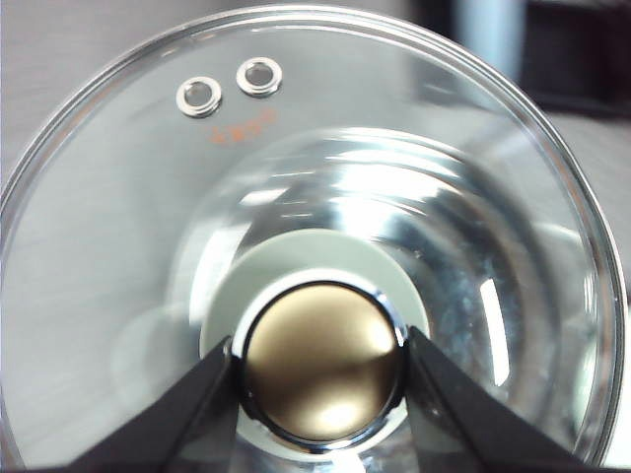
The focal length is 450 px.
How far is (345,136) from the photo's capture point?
0.198 meters

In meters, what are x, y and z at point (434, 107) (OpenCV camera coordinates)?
(0.044, -0.053, 0.187)

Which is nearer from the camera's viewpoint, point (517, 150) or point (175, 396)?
point (175, 396)

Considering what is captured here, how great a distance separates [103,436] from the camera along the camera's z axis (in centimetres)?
19.2

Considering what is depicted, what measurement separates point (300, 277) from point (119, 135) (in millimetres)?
111

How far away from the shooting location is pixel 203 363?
10.5 centimetres

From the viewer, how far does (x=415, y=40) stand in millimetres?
175

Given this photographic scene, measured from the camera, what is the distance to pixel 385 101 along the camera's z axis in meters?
0.187

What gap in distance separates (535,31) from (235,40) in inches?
15.68

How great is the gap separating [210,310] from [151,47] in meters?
0.104

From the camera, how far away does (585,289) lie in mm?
179

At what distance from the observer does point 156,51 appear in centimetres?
16.9

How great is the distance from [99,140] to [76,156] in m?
0.010

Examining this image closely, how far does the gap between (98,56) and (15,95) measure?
0.085 m

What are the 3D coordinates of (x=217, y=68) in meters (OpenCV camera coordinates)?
(-0.043, -0.065, 0.173)

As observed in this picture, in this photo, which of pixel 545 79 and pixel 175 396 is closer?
pixel 175 396

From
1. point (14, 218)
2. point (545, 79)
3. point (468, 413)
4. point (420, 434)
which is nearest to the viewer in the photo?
point (468, 413)

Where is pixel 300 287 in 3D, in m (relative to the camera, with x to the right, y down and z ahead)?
(-0.007, 0.013, 0.112)

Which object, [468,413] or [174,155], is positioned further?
[174,155]

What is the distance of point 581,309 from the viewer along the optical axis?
17.9cm

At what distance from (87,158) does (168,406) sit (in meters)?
0.125

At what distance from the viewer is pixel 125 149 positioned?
181 mm

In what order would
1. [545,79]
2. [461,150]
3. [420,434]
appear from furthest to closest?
[545,79], [461,150], [420,434]
